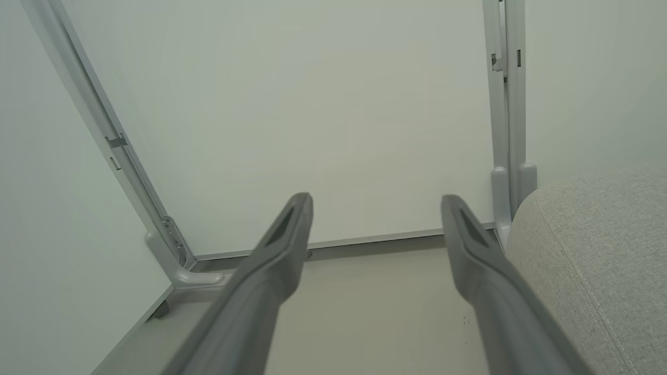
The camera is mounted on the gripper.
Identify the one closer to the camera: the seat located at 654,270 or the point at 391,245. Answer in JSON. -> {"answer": "seat located at 654,270"}
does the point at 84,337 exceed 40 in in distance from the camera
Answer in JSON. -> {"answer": false}
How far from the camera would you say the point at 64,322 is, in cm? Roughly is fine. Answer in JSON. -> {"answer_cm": 69}
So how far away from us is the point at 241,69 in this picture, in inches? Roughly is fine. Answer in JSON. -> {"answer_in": 30}
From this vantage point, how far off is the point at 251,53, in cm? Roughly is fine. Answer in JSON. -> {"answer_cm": 75}
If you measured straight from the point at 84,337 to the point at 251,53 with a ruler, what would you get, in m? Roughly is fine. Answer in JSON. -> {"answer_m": 0.72}
